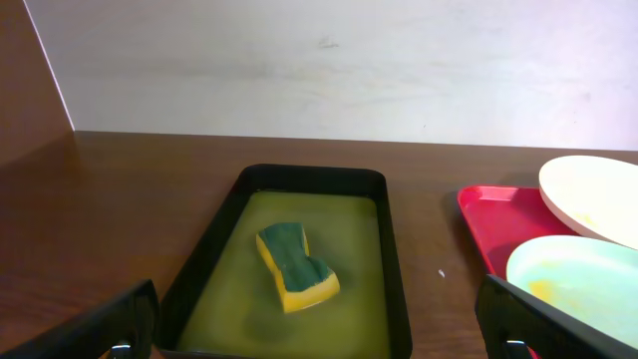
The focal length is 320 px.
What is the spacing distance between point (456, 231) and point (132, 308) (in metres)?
0.373

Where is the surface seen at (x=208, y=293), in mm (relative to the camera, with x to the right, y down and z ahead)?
(-104, 106, 301)

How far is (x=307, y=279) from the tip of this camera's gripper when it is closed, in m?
0.203

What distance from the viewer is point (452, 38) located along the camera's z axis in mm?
526

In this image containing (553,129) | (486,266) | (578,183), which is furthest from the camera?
(553,129)

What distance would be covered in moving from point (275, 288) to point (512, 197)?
1.125 feet

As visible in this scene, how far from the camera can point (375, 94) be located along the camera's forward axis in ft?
1.898

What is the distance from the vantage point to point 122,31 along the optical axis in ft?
1.827

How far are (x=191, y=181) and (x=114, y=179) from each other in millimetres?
121

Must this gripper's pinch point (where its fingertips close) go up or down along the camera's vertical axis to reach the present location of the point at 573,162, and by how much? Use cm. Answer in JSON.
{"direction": "up", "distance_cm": 6.0}

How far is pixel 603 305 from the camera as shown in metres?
0.293

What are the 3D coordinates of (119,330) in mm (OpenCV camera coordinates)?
(-48, 36, 77)

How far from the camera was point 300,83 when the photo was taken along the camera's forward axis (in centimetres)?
57.8

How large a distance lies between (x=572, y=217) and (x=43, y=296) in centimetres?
55.7

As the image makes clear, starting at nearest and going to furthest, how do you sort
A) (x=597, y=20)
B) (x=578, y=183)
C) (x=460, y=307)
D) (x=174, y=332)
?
1. (x=174, y=332)
2. (x=460, y=307)
3. (x=578, y=183)
4. (x=597, y=20)

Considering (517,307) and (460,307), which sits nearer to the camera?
(517,307)

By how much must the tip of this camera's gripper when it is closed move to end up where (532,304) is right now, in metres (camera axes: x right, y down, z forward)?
(0.050, -0.005, -0.022)

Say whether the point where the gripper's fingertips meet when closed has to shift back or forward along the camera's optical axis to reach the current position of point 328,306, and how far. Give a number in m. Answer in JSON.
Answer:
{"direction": "forward", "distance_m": 0.196}

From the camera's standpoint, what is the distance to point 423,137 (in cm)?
61.2

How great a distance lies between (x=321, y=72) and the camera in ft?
1.858

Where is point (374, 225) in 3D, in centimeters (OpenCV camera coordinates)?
(6.5, 5.5, 39.0)

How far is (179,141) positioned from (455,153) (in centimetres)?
50.9

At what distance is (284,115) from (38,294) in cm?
43.2

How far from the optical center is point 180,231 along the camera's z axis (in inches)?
15.16

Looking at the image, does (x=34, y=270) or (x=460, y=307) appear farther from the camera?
(x=34, y=270)

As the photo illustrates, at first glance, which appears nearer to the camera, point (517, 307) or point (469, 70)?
point (517, 307)

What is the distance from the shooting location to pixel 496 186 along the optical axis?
1.454 feet
